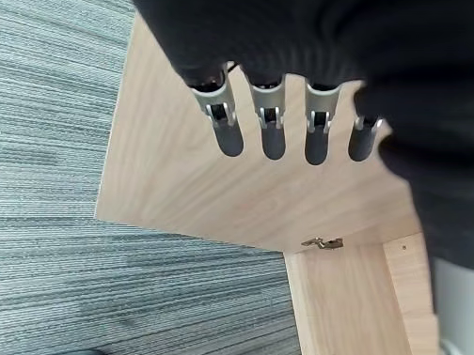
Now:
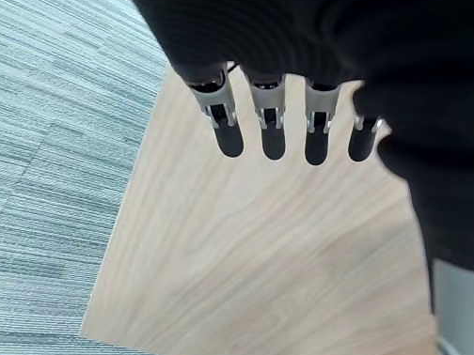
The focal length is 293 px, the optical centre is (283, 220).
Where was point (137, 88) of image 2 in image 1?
out of view
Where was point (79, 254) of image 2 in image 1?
[67, 139]
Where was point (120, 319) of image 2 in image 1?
[131, 205]
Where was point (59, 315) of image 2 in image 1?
[68, 200]
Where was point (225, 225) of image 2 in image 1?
hidden
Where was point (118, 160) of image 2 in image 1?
[78, 21]
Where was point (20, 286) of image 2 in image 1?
[20, 175]
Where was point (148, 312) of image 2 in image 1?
[156, 199]
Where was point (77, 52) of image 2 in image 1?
out of view
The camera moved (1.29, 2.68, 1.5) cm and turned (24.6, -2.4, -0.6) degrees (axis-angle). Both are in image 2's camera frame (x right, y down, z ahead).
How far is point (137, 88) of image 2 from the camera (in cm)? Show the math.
Same point in image 1: out of view, so can't triangulate
Depth ≈ 92.5 cm
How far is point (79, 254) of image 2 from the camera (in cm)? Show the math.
Same point in image 1: (67, 139)
Lens distortion: small
Without the rotation = (67, 139) rotated by (-24.6, 2.4, 0.6) degrees = (91, 266)
Parallax in x = 91 - 79 = 12 px
Pixels from centre = 91 - 283 = -192 px
Depth = (focal length × move right - pixels from centre × move ahead) / parallax = (293 × 1.29 - (-192) × 1.5) / 12 = (377.97 - (-288)) / 12 = 665.97 / 12 = 55.5 cm
